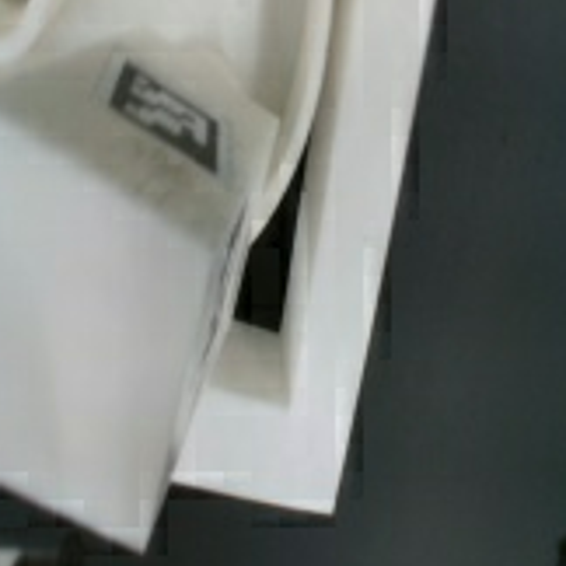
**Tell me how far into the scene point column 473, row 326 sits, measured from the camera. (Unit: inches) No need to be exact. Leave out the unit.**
8

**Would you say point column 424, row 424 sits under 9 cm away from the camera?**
no

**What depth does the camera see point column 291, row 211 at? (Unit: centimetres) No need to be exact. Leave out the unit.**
18

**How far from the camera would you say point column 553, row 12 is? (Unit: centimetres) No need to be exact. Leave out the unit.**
18

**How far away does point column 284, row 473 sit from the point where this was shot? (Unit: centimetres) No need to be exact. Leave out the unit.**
17

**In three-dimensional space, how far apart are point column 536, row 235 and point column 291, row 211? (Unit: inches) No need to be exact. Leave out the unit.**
3

